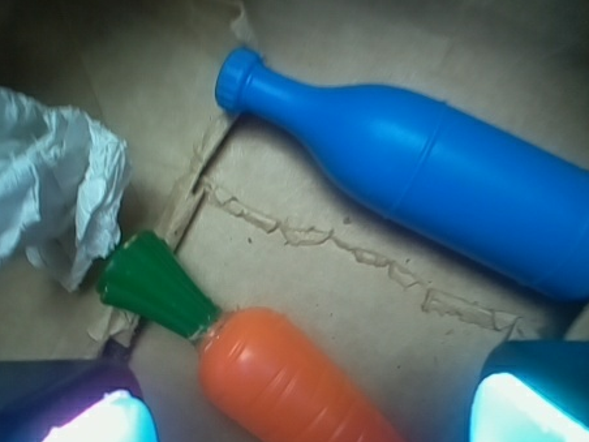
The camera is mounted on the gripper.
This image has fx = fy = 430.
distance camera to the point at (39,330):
12 centimetres.
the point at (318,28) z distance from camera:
13 centimetres.
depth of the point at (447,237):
11 centimetres.
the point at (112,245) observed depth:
11 centimetres.
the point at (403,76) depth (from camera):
13 centimetres.
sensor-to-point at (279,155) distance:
13 centimetres.
